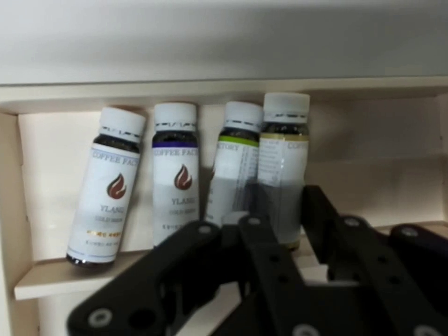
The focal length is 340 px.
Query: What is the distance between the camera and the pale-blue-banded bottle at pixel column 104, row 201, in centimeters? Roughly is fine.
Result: 17 centimeters
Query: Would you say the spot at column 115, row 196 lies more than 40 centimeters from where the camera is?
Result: no
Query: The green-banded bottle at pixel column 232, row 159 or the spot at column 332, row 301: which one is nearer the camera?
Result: the spot at column 332, row 301
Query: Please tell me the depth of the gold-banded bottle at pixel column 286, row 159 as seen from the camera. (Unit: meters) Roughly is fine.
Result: 0.16 meters
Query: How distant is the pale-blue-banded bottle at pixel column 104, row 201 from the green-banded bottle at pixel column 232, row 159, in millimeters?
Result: 66 millimeters
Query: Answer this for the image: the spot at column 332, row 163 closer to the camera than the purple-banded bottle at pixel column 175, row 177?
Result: no
